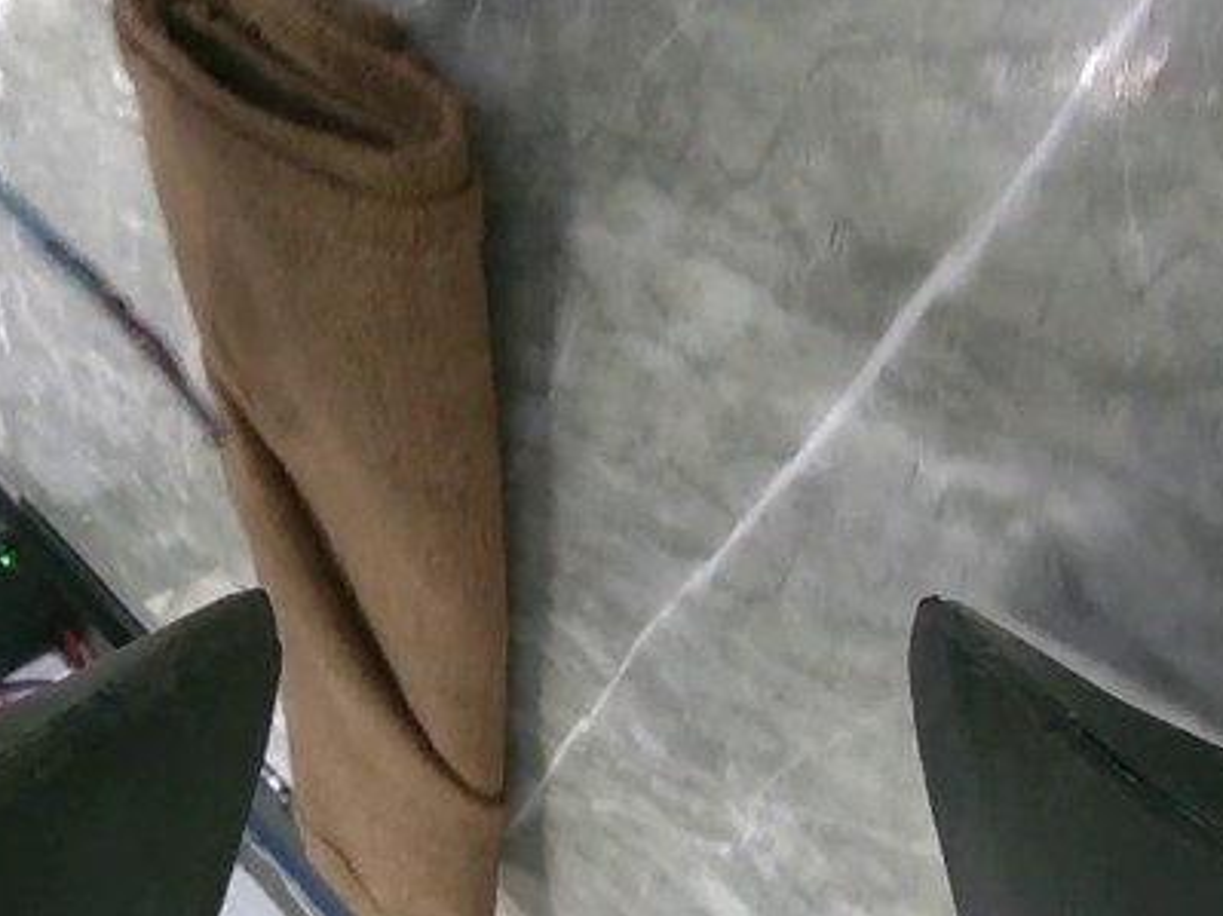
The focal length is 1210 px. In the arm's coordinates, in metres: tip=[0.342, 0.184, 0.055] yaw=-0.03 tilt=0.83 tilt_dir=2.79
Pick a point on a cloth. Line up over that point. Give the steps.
Cloth: pixel (311, 154)
Where the gripper would land: (805, 485)
Offset right in the image ~ -0.075 m
Offset up in the image ~ 0.035 m
Image right, in the arm's axes = (cos(yaw), sin(yaw)) = (cos(-0.03), sin(-0.03)) = (1.000, -0.030)
Image up, in the arm's axes = (-sin(yaw), cos(yaw)) = (0.030, 1.000)
Move = offset right * image right + offset up * image up = -0.075 * (1.000, -0.030) + 0.035 * (0.030, 1.000) = (-0.074, 0.037) m
Goal = tip + move = (0.342, 0.184) + (-0.074, 0.037) = (0.268, 0.221) m
Length of the move = sqrt((-0.074)**2 + 0.037**2) = 0.083 m
Lined up before the move (within 0.02 m)? 0.083 >= 0.02, so no
